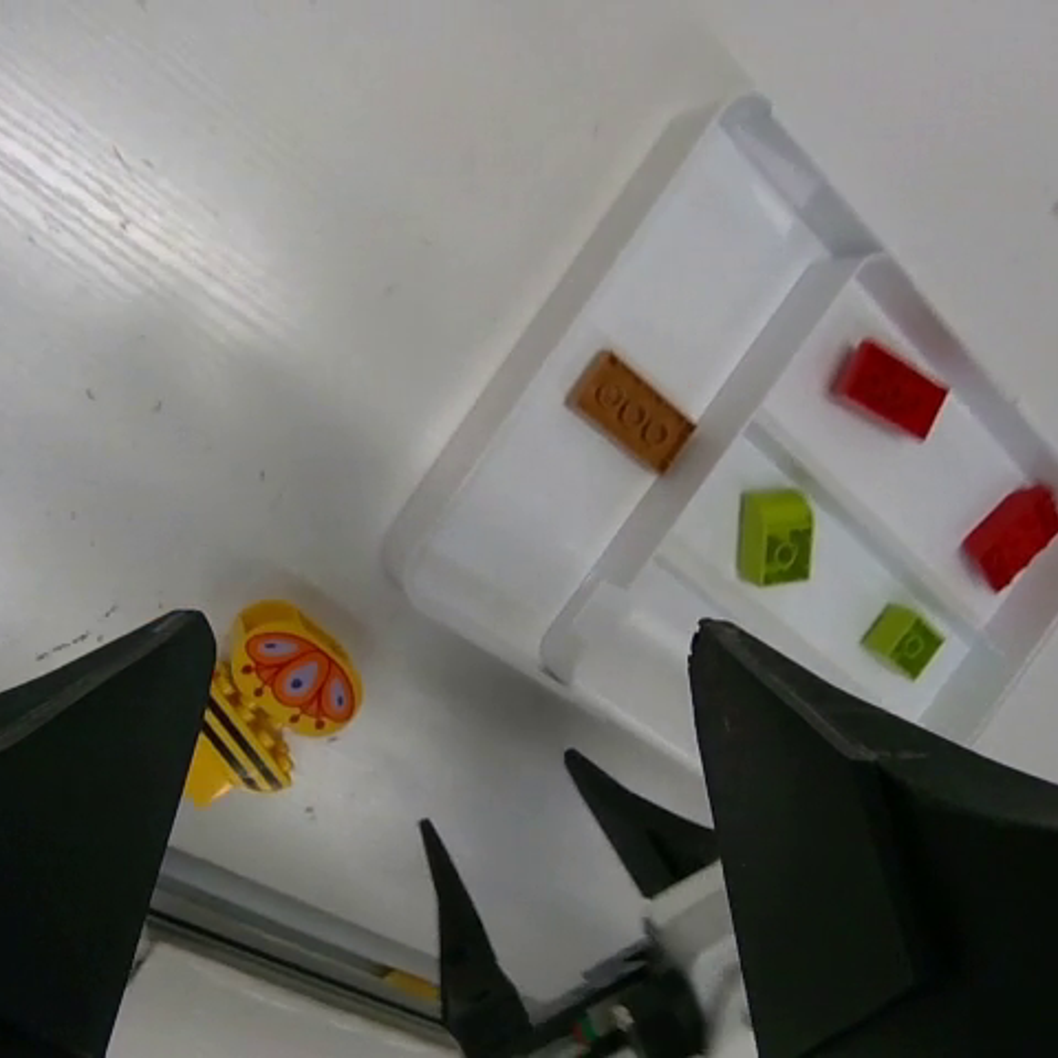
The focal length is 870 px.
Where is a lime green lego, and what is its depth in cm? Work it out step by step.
Pixel: (776, 519)
Opposite edges: (774, 490), (774, 583)
Apparent size = 583 − 490 = 93 px
Actual size ≈ 5.0 cm
Distance from the camera = focal length × actual size / apparent size = 870 × 5.0 / 93 = 46.8 cm
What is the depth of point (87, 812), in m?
0.103
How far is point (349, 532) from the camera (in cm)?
40.0
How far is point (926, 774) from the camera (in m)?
0.079
